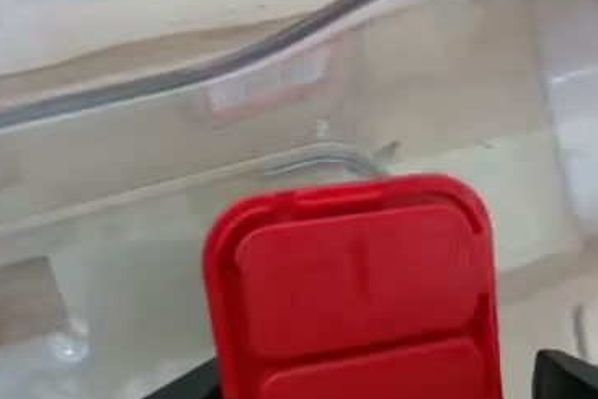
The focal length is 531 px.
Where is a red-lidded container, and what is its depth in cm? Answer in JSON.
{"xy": [357, 364], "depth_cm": 8.4}
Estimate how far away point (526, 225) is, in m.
0.18
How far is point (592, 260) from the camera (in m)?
0.19
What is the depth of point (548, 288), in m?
0.18
